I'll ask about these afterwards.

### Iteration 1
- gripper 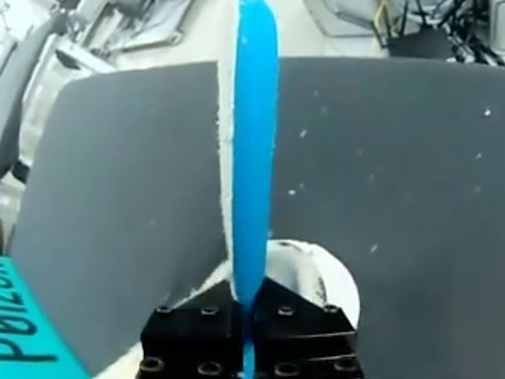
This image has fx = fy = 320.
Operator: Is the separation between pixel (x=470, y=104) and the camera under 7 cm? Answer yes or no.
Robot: no

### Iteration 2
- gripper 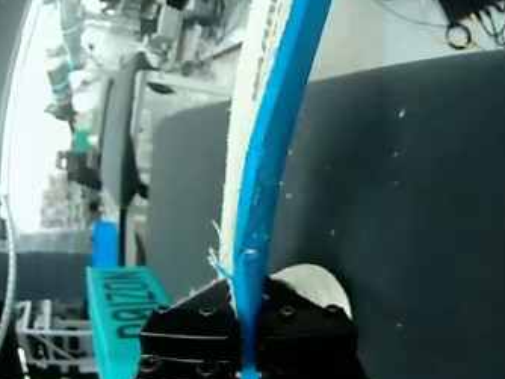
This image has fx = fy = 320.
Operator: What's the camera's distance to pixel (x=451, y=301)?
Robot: 16.1 cm
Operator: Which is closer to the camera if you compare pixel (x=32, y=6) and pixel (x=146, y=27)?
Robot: pixel (x=146, y=27)
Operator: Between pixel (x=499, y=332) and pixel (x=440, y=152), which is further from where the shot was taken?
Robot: pixel (x=440, y=152)

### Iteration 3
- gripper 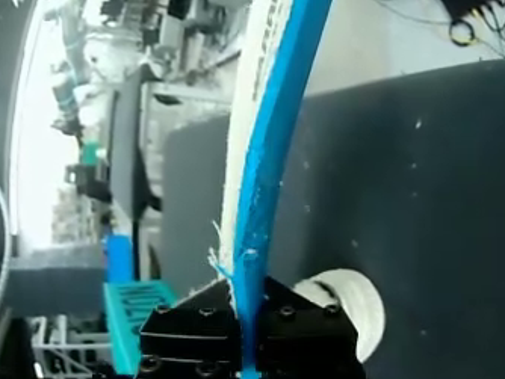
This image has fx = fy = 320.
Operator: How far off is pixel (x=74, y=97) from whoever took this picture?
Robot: 131.5 cm
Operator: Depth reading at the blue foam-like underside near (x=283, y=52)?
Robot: 5.8 cm
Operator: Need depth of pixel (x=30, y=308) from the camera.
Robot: 154.4 cm
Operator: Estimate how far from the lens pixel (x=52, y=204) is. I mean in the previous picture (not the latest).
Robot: 450.6 cm
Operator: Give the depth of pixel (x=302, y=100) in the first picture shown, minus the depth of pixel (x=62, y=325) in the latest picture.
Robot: -325.3 cm
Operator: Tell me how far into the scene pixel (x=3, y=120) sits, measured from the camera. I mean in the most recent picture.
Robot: 396.5 cm
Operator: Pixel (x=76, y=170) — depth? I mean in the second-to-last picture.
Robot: 448.7 cm
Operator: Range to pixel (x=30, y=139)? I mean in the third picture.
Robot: 416.1 cm
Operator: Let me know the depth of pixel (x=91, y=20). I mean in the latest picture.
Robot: 307.7 cm
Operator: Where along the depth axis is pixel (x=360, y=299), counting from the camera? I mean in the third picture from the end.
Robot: 17.1 cm
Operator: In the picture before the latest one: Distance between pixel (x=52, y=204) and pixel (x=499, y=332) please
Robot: 555.9 cm
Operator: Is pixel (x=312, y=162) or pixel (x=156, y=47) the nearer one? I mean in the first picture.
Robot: pixel (x=312, y=162)
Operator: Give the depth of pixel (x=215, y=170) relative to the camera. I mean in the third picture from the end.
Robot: 25.4 cm
